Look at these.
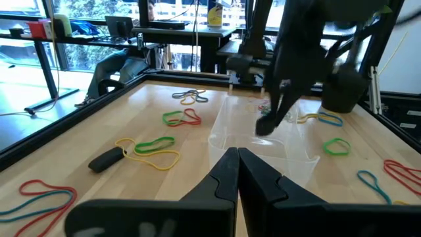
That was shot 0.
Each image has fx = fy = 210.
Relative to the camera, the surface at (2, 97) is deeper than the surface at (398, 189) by 2496 mm.
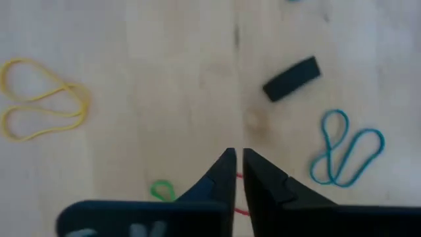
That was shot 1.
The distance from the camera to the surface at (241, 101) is 199 mm.
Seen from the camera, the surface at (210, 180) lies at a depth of 70 mm.
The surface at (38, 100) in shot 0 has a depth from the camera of 2843 mm.
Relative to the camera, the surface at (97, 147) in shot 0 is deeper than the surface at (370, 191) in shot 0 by 63 mm.
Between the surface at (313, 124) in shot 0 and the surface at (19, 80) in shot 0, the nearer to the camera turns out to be the surface at (313, 124) in shot 0.
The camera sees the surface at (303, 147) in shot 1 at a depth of 206 mm.
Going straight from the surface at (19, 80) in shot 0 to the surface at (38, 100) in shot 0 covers 1084 mm.
